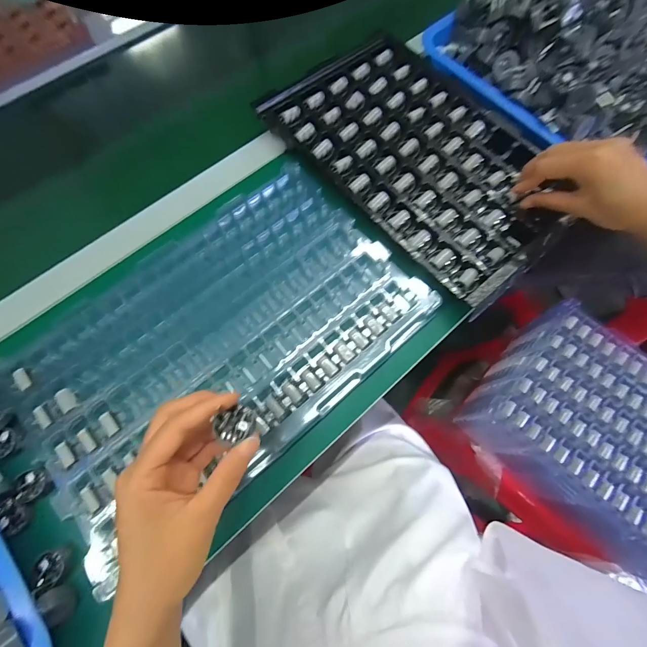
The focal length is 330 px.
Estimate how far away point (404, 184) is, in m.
0.366
